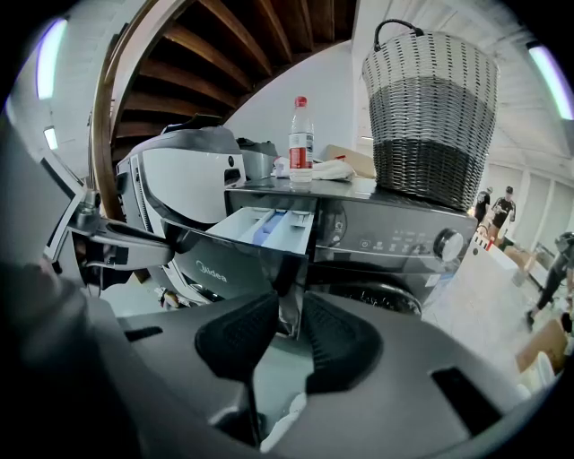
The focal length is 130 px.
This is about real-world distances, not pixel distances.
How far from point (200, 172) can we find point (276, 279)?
0.526m

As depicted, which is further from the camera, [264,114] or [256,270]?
[264,114]

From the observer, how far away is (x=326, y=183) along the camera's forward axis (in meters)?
0.352

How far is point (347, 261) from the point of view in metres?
0.238

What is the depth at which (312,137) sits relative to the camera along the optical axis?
0.308 m

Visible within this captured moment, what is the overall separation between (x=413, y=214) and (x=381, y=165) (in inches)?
8.71

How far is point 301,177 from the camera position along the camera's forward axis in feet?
1.133

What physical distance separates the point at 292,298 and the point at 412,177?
364 millimetres

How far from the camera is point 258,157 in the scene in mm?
1071

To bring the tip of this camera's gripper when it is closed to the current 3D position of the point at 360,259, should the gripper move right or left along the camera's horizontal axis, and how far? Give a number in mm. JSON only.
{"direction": "right", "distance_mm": 136}

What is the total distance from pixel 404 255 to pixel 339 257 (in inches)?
5.00

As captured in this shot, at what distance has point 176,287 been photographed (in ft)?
1.907

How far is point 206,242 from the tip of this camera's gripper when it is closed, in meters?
0.083

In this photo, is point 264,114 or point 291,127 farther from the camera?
point 264,114

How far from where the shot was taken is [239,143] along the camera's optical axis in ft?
3.295

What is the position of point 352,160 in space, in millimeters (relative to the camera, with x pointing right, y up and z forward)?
(697, 746, 1364)

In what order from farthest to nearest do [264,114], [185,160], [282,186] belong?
[264,114] > [185,160] > [282,186]

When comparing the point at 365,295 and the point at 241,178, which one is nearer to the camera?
the point at 365,295

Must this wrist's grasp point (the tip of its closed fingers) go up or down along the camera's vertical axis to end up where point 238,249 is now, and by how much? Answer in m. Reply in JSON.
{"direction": "up", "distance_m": 0.032}

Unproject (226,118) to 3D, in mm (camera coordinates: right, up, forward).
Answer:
(-821, 1374, 1364)

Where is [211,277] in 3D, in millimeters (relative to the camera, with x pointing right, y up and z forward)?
(-87, -57, 130)

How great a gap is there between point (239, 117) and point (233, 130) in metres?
0.178

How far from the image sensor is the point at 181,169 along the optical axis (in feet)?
1.263

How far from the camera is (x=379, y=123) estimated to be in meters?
0.287

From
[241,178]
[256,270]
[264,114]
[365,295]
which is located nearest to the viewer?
[256,270]

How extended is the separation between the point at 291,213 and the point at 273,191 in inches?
2.22

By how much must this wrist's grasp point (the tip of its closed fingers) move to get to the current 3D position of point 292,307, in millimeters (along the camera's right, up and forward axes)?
(9, -19, 2)
